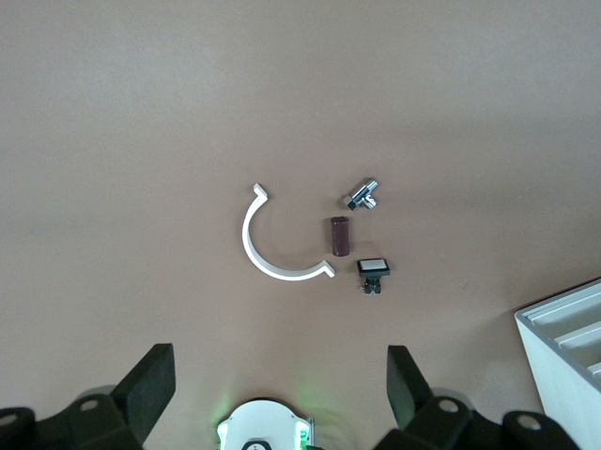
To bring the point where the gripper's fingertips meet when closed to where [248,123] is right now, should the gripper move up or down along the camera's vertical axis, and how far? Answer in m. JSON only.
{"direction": "up", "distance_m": 0.223}

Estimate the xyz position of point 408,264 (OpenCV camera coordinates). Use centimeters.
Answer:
(18.4, 6.3, 63.6)

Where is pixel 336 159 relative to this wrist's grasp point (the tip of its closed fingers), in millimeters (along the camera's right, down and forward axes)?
(62, -171, 408)

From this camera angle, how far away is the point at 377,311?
2.191 feet

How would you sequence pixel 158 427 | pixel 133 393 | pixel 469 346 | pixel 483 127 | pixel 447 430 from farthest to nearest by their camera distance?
pixel 158 427, pixel 469 346, pixel 483 127, pixel 133 393, pixel 447 430

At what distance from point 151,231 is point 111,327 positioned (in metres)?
0.217

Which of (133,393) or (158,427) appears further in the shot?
(158,427)

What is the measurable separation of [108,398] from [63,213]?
1.963ft

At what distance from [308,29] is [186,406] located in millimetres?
727

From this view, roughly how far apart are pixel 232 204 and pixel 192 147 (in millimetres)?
108

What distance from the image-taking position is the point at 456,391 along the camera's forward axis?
2.420 ft

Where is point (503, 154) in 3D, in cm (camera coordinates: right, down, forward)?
(31.8, -11.9, 57.3)

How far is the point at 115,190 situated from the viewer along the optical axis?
22.95 inches

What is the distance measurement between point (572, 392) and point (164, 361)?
25.98 inches

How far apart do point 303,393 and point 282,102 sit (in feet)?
1.822

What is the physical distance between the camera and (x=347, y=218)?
1.982 ft

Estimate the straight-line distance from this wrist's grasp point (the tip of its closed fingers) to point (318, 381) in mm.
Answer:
609

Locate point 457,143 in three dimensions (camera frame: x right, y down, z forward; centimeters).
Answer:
(24.1, -13.3, 56.6)

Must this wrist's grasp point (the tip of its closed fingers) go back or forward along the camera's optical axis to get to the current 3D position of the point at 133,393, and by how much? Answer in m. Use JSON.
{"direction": "back", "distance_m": 0.049}

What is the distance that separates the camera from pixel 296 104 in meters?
0.542

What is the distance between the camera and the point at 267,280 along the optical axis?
25.30 inches

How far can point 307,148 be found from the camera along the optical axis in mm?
565

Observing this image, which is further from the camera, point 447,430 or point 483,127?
point 483,127

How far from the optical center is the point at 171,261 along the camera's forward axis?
2.057ft

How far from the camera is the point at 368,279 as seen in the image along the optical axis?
0.624 metres

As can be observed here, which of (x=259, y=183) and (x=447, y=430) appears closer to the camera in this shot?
(x=447, y=430)

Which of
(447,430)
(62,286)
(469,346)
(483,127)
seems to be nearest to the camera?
(447,430)
